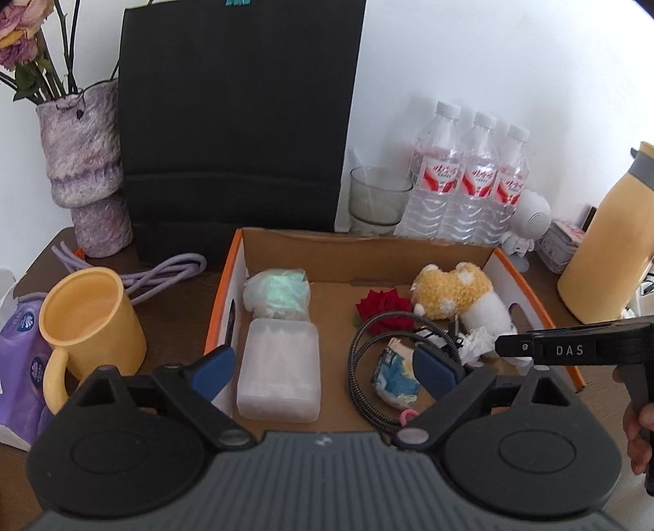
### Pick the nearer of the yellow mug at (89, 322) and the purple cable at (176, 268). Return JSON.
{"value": "yellow mug"}

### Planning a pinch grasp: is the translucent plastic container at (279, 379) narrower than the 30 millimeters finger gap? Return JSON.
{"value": false}

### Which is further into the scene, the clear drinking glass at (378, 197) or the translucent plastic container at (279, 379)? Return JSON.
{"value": "clear drinking glass"}

